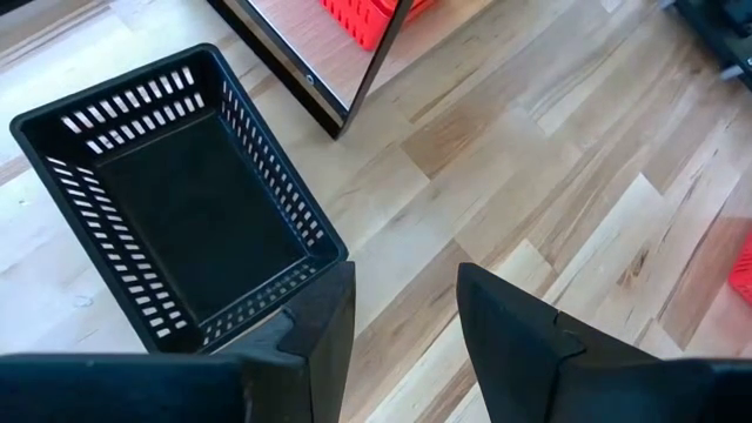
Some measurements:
fingertip distance (the black basket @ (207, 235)): 19.0 centimetres
